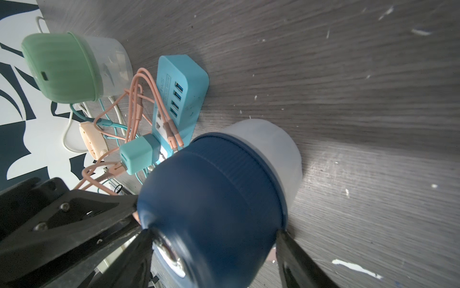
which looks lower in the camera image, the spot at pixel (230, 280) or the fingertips the spot at pixel (230, 280)
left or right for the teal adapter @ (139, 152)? left
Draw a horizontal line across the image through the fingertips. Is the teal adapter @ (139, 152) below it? no
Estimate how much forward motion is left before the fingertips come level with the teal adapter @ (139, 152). approximately 119 mm
